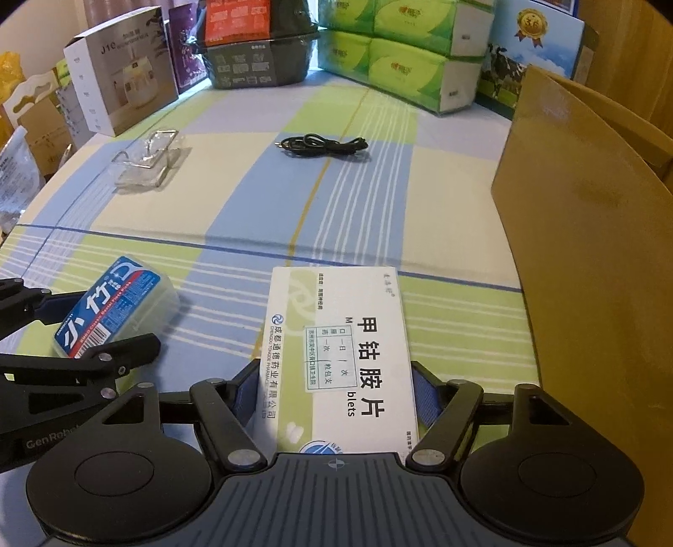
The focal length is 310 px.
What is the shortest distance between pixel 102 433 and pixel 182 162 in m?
0.313

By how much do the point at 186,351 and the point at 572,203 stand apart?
0.235m

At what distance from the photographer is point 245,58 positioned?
0.361 m

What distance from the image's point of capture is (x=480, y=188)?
26.1cm

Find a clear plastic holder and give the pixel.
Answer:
(147,162)

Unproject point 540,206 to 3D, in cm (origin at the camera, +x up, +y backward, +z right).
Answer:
(5.4, -16.7, 13.2)

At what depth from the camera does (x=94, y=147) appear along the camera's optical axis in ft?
1.114

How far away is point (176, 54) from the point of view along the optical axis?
0.362 meters

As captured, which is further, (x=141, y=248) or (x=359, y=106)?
(x=359, y=106)

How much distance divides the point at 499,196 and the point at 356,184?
12.5 cm

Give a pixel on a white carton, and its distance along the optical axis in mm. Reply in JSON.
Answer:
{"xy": [122, 80], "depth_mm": 299}

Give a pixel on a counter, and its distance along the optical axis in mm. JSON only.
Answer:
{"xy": [370, 202], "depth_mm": 244}

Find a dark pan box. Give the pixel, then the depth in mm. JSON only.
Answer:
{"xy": [261, 63], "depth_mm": 370}

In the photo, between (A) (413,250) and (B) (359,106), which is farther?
(B) (359,106)

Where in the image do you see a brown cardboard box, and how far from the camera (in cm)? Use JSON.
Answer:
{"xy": [589, 236], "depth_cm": 11.6}

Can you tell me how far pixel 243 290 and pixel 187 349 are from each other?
52 millimetres

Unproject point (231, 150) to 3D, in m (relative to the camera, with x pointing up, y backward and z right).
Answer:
(0.149, -0.297, -0.111)

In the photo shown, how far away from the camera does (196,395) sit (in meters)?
0.083

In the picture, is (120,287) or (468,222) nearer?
(120,287)

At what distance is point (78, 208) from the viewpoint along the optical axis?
0.257m

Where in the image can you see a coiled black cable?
(322, 145)

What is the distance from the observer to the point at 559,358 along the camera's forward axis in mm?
138

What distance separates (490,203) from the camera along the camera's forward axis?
0.817 feet
